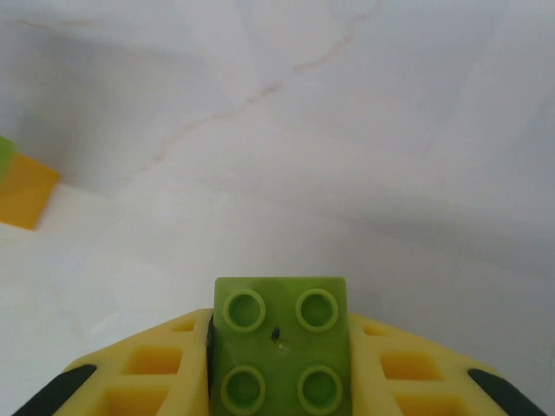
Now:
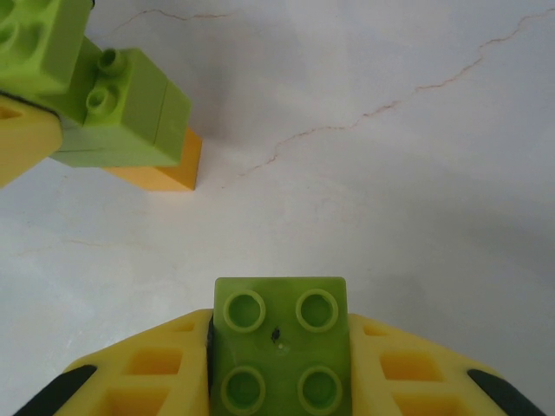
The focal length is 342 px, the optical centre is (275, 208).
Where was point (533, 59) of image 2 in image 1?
[396, 31]
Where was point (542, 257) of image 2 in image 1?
[435, 211]
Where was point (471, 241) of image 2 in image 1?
[368, 207]
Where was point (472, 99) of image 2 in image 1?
[348, 72]
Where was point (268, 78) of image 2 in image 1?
[148, 77]
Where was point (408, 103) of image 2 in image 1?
[290, 83]
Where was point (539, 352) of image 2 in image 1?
[448, 304]
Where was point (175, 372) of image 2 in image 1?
on the gripper
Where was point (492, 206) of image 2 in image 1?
[382, 170]
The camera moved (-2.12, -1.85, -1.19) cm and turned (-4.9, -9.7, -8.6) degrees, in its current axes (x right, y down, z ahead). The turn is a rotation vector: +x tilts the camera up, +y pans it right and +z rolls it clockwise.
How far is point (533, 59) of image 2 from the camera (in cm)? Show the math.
Match in image 1: (396, 31)
Lens distortion: small
Without the rotation = (396, 31) rotated by (4.9, 9.7, 8.6) degrees = (506, 2)
Parallax in y = 2 - 59 = -57 px
Pixels from centre = 2 - 208 = -206 px
Depth = (focal length × move down - pixels from centre × move ahead) / parallax = (342 × (-1.85) - (-206) × (-1.19)) / (-57) = (-632.7 - 245.14) / (-57) = -877.84 / (-57) = 15.4 cm
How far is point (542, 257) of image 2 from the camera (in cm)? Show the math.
Match in image 1: (435, 211)
Lens distortion: small
Without the rotation = (435, 211) rotated by (4.9, 9.7, 8.6) degrees = (512, 212)
Parallax in y = 212 - 257 = -45 px
Pixels from centre = 212 - 208 = 4 px
Depth = (focal length × move down - pixels from centre × move ahead) / parallax = (342 × (-1.85) - 4 × (-1.19)) / (-45) = (-632.7 - (-4.76)) / (-45) = -627.94 / (-45) = 14.0 cm
